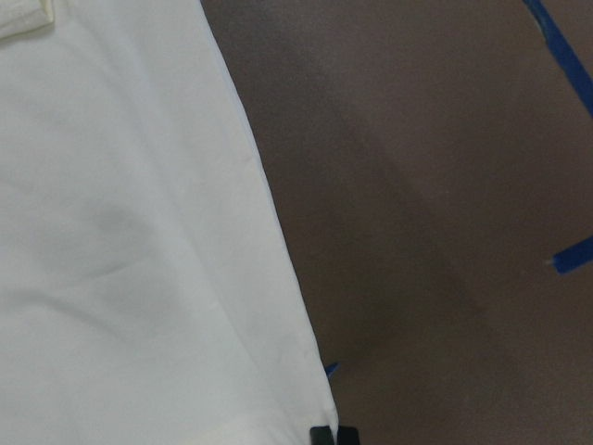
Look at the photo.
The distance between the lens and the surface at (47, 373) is 22.6 cm.
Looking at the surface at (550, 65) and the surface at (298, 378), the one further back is the surface at (550, 65).
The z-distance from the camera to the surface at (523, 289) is 21.0 cm.
